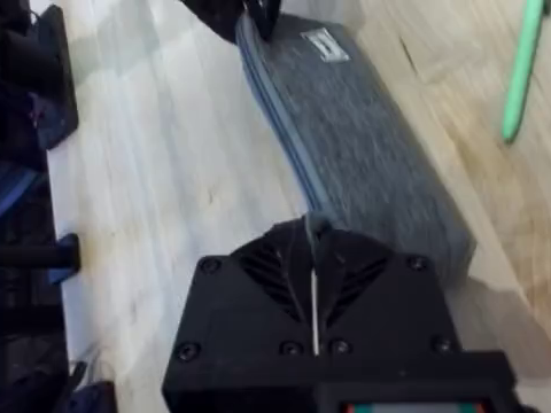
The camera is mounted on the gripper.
Prompt: Report the depth value at the surface at (164, 99). Tell me briefly.
Response: The depth is 17.9 inches.

Prompt: Report the depth value at the surface at (40, 33). Tell me briefly.
Response: The depth is 23.6 inches.

Prompt: Report the depth value at the surface at (178, 137). Tell me briefly.
Response: The depth is 17.0 inches.

Prompt: Report the depth value at the surface at (389, 170). Tell me briefly.
Response: The depth is 9.5 inches.

Prompt: Report the depth value at the surface at (41, 28). Tell me briefly.
Response: The depth is 23.6 inches.

Prompt: Report the depth value at the surface at (459, 321). Tell me briefly.
Response: The depth is 10.2 inches.

Prompt: Estimate the real-world distance between the surface at (178, 137) and the surface at (41, 28). Tell me briefly.
Response: It comes to 12.9 inches.

Prompt: Please report the distance between the lens and the surface at (294, 26). Tell me briefly.
Response: 11.7 inches, roughly.

